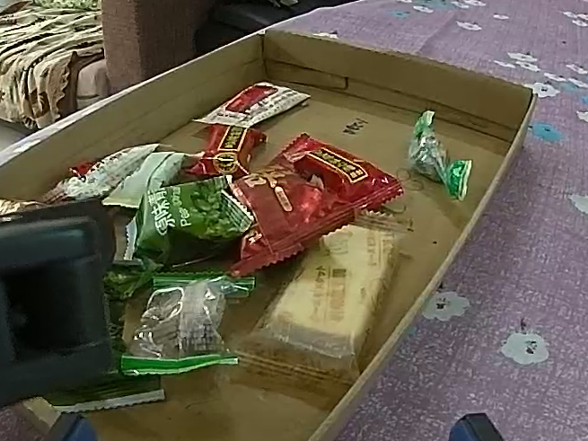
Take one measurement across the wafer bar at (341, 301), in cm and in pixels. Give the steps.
True span ≈ 3.5 cm
Edges: (288, 283), (376, 314)
Span in pixels = sqrt((376 - 288)^2 + (314 - 283)^2) = 93 px
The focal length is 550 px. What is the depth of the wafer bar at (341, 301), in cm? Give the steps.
Depth = focal length * true span / span in pixels = 550 * 3.5 / 93 = 20.7 cm
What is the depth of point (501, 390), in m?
0.18
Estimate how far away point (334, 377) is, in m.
0.19
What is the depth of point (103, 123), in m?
0.30
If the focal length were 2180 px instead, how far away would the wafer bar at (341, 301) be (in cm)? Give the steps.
Depth = focal length * true span / span in pixels = 2180 * 3.5 / 93 = 82.0 cm
